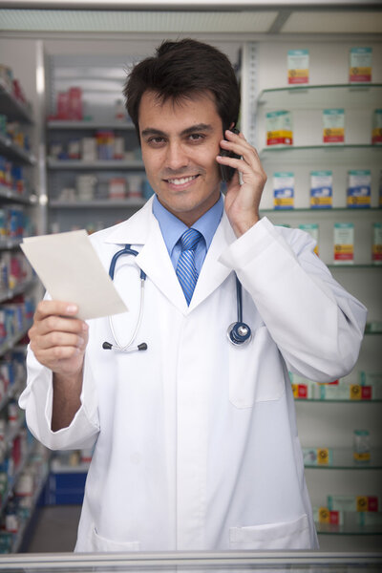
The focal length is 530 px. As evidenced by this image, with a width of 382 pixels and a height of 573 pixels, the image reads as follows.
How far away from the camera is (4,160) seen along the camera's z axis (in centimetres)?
377

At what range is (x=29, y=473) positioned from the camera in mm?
4223

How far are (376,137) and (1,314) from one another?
256 cm

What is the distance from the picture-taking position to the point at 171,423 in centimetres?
135

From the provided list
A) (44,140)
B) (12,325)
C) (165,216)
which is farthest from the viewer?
(44,140)

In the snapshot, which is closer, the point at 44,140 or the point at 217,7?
the point at 217,7

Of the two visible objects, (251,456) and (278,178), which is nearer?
(251,456)

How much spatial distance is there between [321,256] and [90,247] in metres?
2.14

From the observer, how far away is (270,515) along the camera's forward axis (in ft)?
4.50

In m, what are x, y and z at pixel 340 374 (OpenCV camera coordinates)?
(0.37, 0.22, 1.29)

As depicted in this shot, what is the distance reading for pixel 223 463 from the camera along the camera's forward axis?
4.38 ft

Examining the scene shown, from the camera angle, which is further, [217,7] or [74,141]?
[74,141]

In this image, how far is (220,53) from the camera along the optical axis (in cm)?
147

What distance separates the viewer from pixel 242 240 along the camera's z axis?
4.08 feet

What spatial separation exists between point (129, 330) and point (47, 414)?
0.30 meters

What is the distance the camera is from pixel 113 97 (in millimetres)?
5301

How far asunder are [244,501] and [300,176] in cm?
194

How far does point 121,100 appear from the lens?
5.26 m

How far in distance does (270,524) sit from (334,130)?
81.8 inches

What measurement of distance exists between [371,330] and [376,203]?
0.69 m

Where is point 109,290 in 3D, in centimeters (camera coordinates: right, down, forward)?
(-15, 1, 94)

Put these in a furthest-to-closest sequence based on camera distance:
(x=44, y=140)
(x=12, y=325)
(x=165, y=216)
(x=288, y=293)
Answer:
1. (x=44, y=140)
2. (x=12, y=325)
3. (x=165, y=216)
4. (x=288, y=293)

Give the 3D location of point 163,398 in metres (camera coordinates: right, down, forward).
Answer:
(-0.07, 0.29, 1.36)
